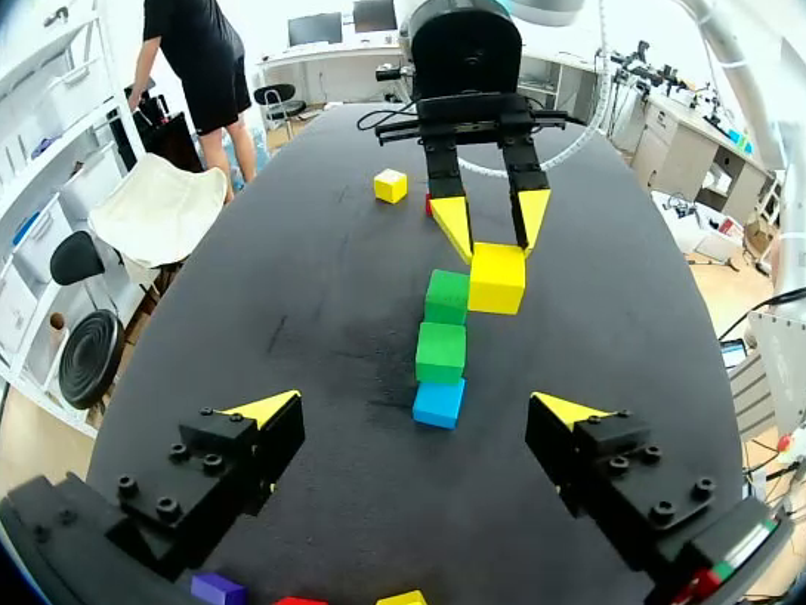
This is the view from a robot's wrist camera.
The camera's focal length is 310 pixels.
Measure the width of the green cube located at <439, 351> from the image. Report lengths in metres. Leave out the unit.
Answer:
0.031
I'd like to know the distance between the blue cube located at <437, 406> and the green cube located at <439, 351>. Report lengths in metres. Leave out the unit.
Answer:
0.039
